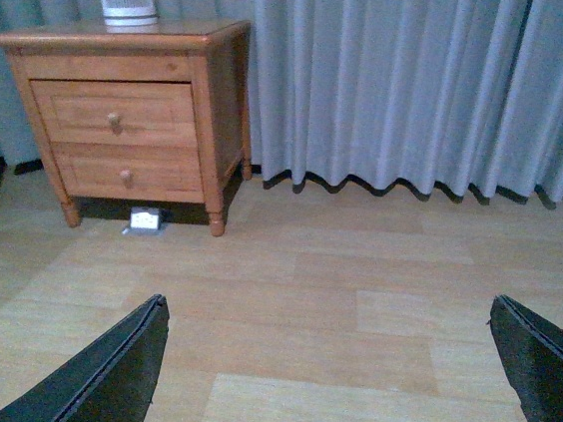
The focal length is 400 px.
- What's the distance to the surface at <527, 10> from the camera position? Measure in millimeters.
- I'd say 945 mm.
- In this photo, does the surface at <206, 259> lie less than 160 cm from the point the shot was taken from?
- Yes
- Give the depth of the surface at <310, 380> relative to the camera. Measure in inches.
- That's 27.4 in.
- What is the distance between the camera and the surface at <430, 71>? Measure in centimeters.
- It's about 106.7 cm away.
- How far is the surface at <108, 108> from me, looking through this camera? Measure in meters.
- It's 0.904 m away.
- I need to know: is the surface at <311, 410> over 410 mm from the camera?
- Yes
